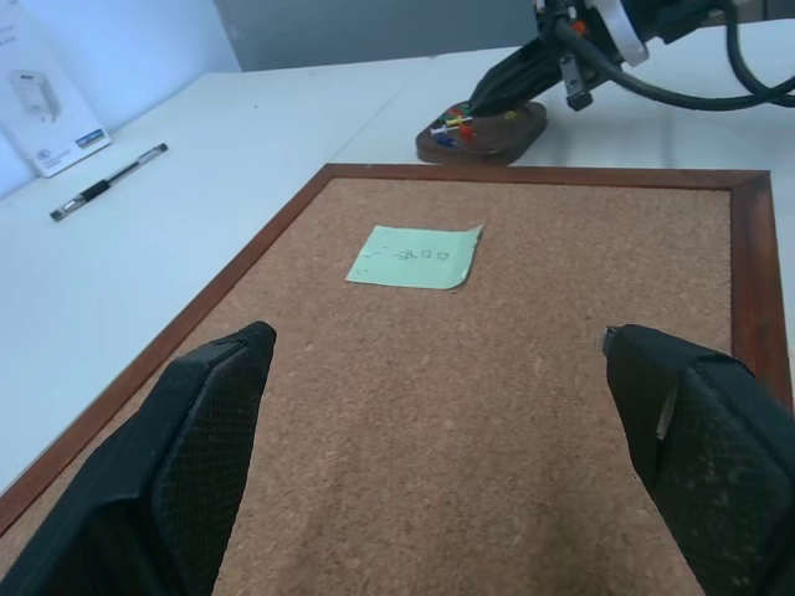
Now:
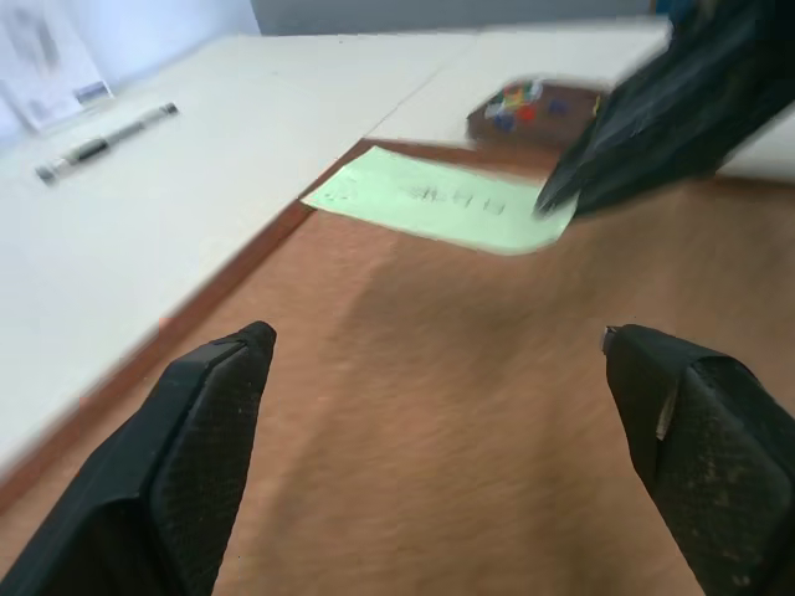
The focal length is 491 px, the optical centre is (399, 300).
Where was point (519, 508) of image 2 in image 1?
[431, 431]
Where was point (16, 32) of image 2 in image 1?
[24, 93]
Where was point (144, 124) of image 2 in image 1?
[140, 164]
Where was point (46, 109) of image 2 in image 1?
[53, 158]
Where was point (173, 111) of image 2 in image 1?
[164, 149]
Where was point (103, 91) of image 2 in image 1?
[102, 136]
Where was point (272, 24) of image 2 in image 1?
[252, 60]
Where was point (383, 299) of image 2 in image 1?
[339, 295]
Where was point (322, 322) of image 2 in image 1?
[292, 316]
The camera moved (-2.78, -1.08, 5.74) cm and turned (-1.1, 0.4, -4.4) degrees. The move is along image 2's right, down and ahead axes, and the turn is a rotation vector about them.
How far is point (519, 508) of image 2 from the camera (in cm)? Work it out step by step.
Match in image 1: (431, 431)
Lens distortion: small
Corrected for the turn = (431, 431) rotated by (1.1, -0.4, 4.4) degrees = (418, 423)
Disparity in x = 418 - 519 = -101 px
Pixels from centre = 418 - 399 = 19 px
Depth = (focal length × move right - pixels from centre × move ahead) / disparity = (491 × (-2.78) - 19 × 5.74) / (-101) = (-1364.98 - 109.06) / (-101) = -1474.04 / (-101) = 14.6 cm
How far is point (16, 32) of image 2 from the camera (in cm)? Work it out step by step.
Match in image 1: (24, 93)
Lens distortion: too large to triangulate
Estimated depth ≈ 49.1 cm
